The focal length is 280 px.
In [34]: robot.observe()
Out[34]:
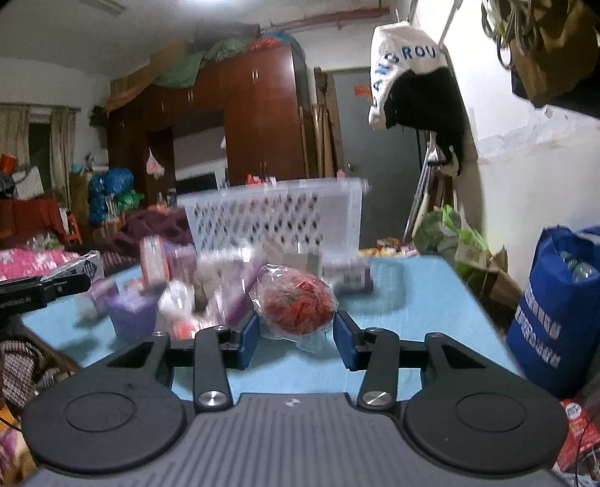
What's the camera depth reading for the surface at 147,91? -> It's 2.68 m away.
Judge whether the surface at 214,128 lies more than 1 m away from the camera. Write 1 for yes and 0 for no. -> 1
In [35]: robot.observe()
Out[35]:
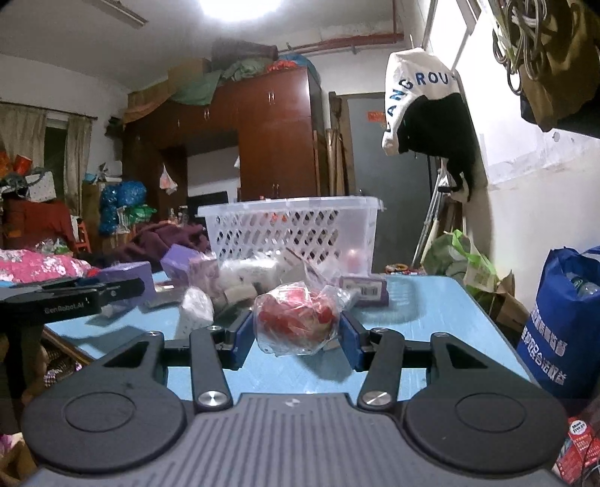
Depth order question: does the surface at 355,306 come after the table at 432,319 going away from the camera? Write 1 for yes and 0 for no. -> 1
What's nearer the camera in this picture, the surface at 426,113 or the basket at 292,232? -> the basket at 292,232
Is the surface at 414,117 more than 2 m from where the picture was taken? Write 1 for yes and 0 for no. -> 0
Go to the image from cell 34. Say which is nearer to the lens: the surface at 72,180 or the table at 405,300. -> The table at 405,300.
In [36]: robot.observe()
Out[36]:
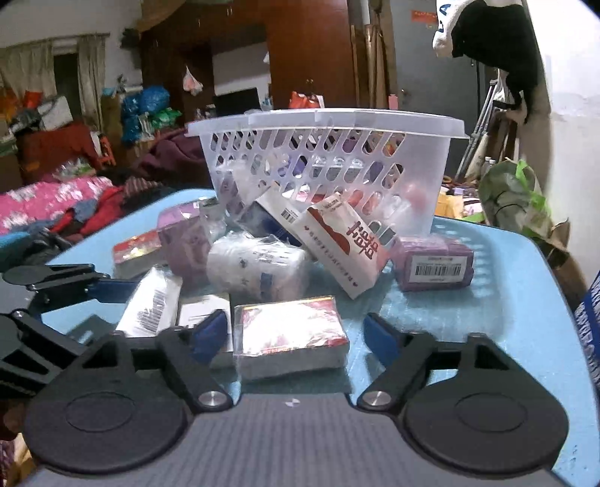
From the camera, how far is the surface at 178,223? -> Looks like 0.19 m.
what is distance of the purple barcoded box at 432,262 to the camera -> The purple barcoded box at 432,262 sits about 0.19 m away.
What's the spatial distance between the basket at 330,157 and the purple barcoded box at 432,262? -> Around 0.12 m, point to point.
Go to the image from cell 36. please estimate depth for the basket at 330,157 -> The camera is 0.22 m from the basket at 330,157.
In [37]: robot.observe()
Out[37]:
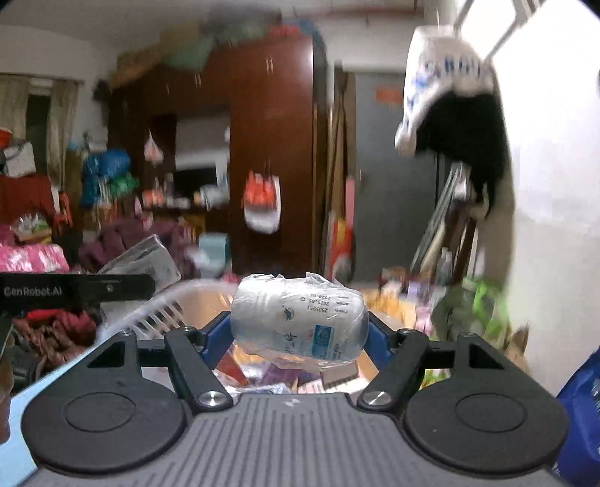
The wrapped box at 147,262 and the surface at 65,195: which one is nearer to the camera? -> That's the wrapped box at 147,262.
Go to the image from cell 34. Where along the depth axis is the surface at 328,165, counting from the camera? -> Depth: 2.73 m.
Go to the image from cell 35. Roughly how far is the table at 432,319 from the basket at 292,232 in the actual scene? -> ~0.21 m
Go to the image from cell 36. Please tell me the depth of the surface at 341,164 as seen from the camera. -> The depth is 0.22 m.
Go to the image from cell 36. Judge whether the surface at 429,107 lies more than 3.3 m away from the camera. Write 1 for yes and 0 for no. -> 0
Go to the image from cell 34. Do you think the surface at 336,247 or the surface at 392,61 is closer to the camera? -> The surface at 336,247 is in front.
